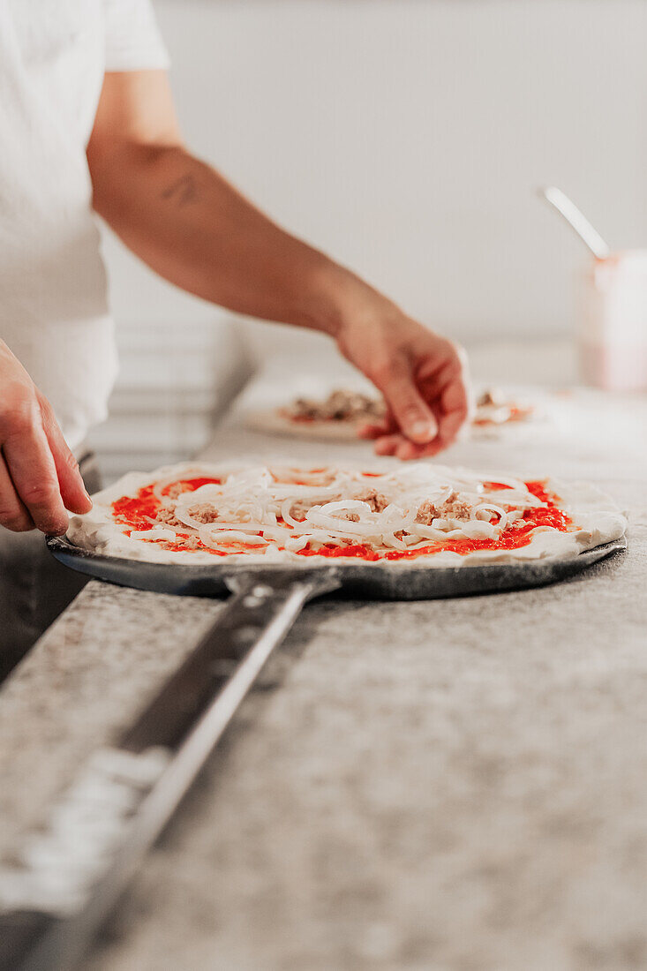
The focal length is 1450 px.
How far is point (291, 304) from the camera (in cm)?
113.8
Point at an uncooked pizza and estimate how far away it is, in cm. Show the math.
Pixel: (344, 516)
Opposite edges: (71, 516), (624, 521)
Span in the image = sqrt((624 - 71)**2 + (521 - 516)**2) = 553 px
Physical span ~ 32.0 cm
Depth = focal length * physical span / span in the image = 1450 * 32.0 / 553 = 83.9 cm
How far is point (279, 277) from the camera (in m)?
1.125
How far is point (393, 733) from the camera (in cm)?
63.1
